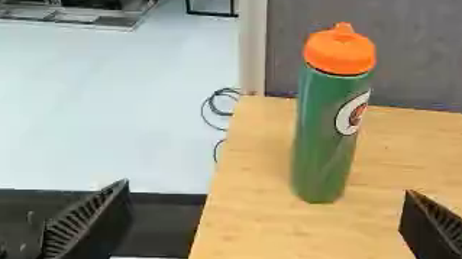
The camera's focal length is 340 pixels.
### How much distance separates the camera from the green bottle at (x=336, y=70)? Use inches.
12.7 in from the camera.

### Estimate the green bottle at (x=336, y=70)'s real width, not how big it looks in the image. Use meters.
Something like 0.067 m.

